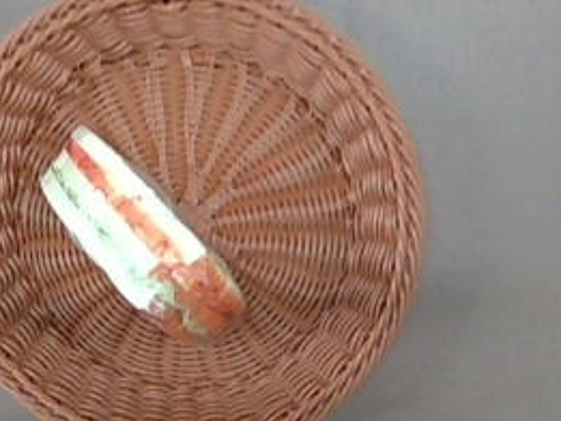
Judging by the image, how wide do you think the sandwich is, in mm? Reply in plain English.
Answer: The width across the sandwich works out to 50 mm.
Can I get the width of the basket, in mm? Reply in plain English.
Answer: The real width of the basket is roughly 289 mm.
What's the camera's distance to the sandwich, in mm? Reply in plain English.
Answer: Looking through the camera, the sandwich is about 446 mm away.
